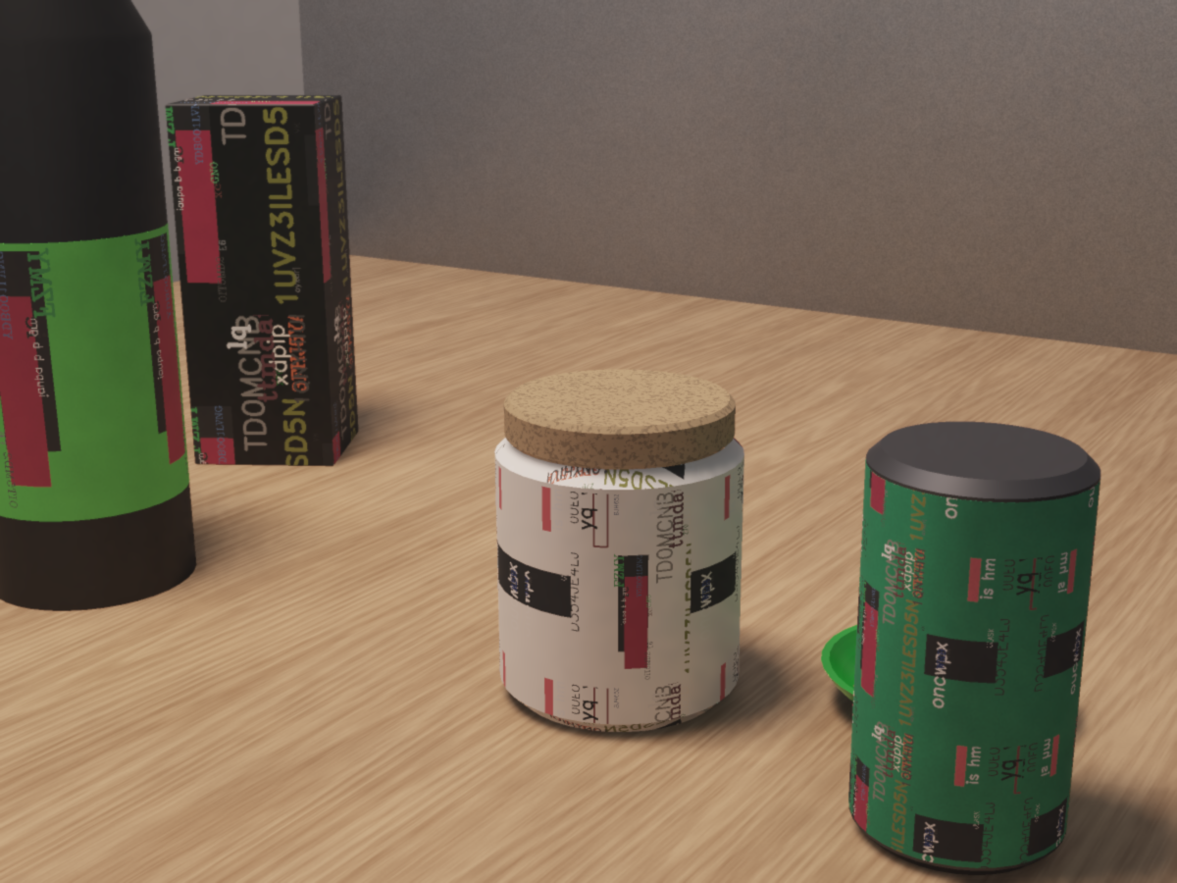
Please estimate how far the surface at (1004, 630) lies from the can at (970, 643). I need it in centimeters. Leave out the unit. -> 1.0
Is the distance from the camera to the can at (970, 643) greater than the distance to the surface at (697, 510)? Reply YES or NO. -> NO.
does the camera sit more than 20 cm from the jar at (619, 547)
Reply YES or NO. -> YES.
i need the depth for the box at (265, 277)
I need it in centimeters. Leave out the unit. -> 79.9
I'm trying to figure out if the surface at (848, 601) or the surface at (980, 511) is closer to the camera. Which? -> surface at (980, 511)
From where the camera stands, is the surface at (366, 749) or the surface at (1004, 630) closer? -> surface at (1004, 630)
